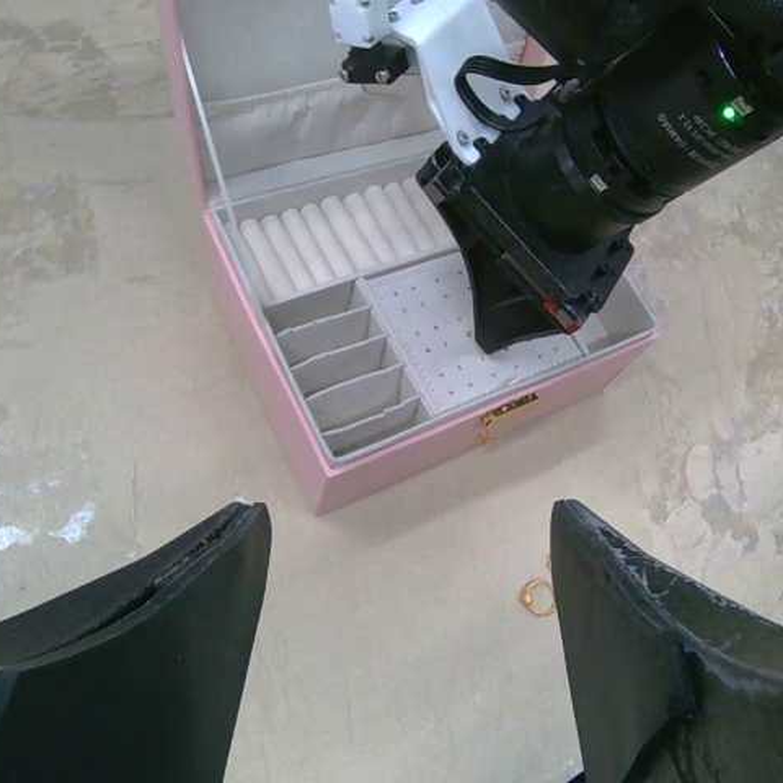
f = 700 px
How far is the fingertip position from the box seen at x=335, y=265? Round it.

Approx. 11 in

